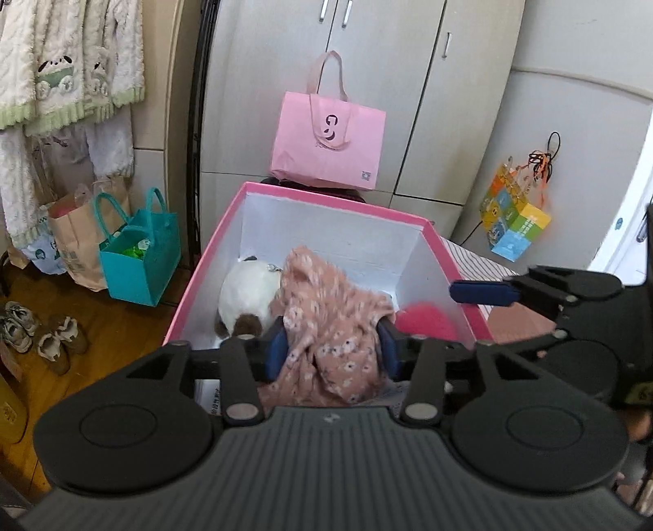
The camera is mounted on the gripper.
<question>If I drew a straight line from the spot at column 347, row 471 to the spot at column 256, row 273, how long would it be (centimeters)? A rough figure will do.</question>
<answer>22 centimeters</answer>
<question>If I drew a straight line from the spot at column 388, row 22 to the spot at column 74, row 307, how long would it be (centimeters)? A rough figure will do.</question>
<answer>156 centimeters</answer>
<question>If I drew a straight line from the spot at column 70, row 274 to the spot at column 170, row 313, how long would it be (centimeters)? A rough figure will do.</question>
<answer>43 centimeters</answer>
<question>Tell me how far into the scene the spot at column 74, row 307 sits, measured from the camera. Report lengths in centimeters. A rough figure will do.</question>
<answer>90 centimeters</answer>
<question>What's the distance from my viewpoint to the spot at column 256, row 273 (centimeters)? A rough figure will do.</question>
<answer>25 centimeters</answer>
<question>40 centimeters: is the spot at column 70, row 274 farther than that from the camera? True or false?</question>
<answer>True</answer>
